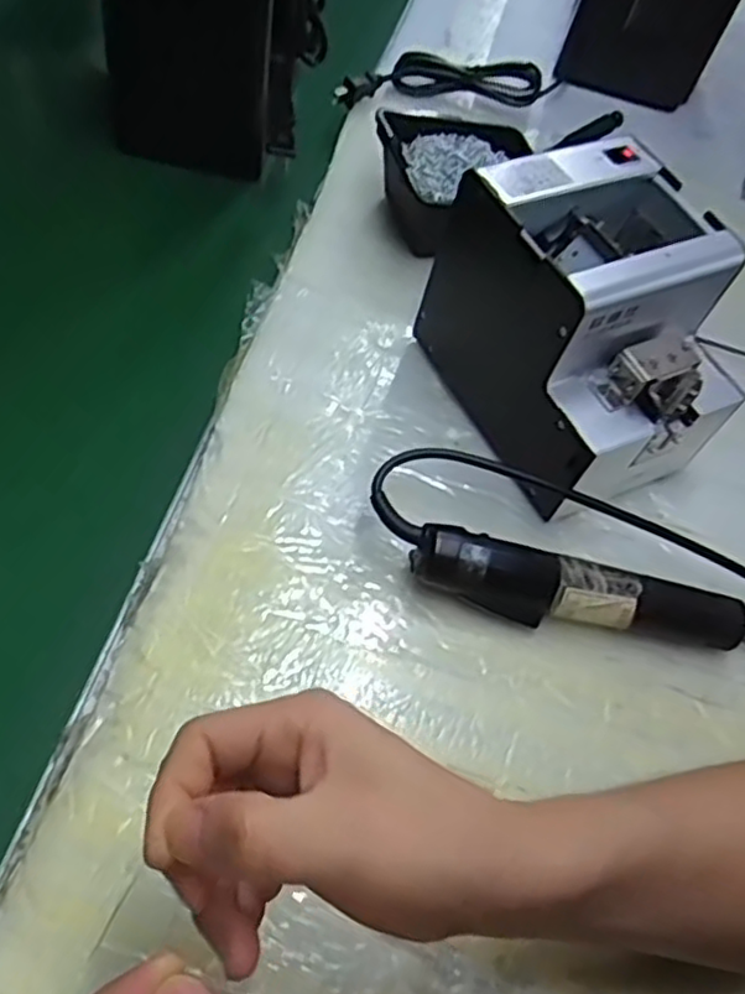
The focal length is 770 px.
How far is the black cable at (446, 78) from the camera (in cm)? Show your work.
Endpoints: (339, 85), (559, 85)
True span ≈ 21.1 cm
Span in pixels = 559 − 339 = 220 px
Depth = focal length × true span ÷ span in pixels = 770 × 21.1 ÷ 220 = 73.9 cm
